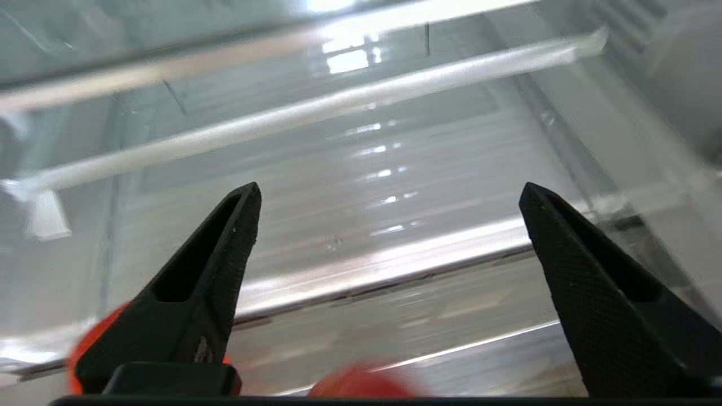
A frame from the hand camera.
Q1. Give me the depth of the point at column 295, row 382. I need it in inches.
A1. 11

Q2. Give me the depth of the point at column 379, row 309. I need it in inches.
A2. 11

Q3. Give me the depth of the point at column 375, row 332. I need it in inches.
A3. 11

Q4. Give me the depth of the point at column 378, row 349. I need it in inches.
A4. 11

